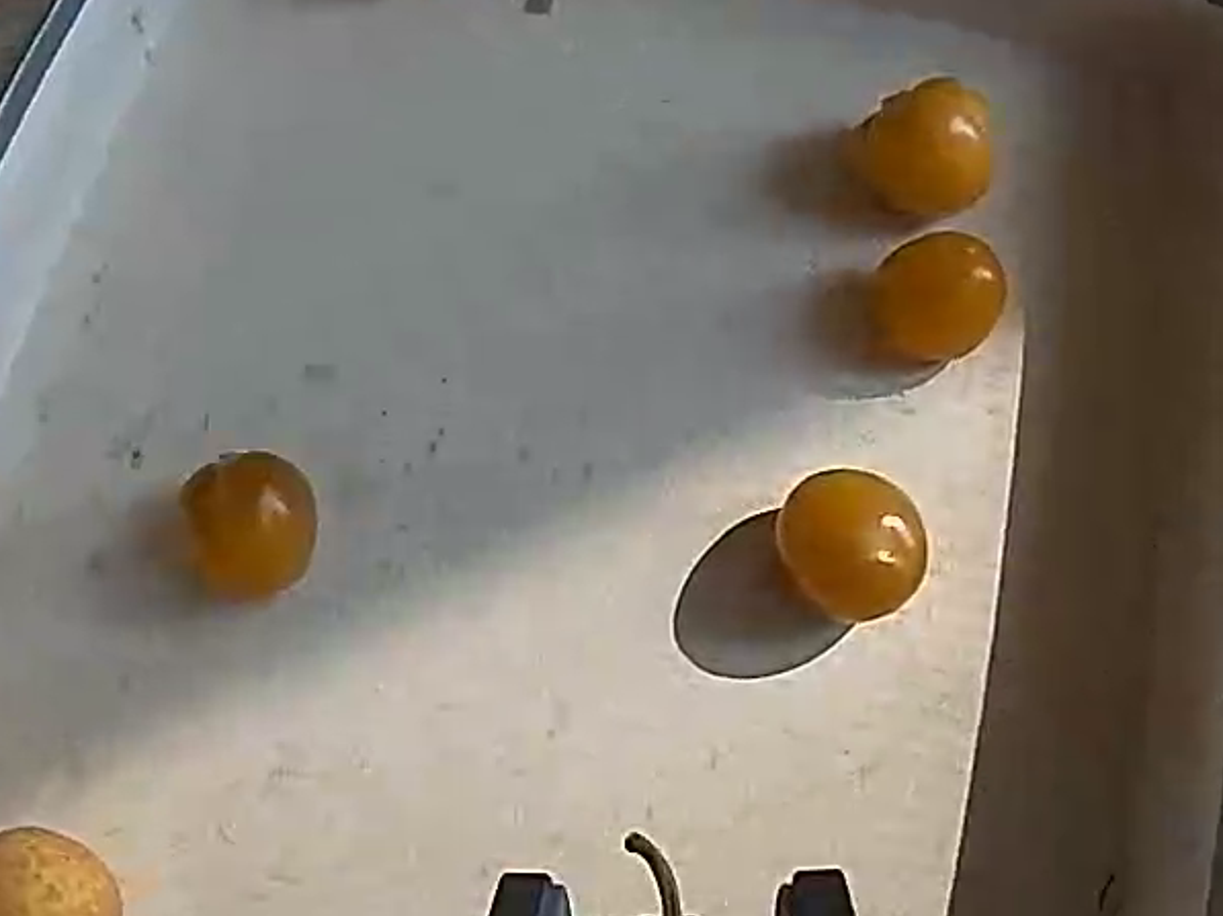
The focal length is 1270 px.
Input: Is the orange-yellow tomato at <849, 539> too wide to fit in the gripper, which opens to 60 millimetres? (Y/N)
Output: N
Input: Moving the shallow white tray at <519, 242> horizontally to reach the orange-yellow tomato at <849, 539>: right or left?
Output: right
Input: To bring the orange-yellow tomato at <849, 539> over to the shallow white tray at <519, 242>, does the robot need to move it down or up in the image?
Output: up
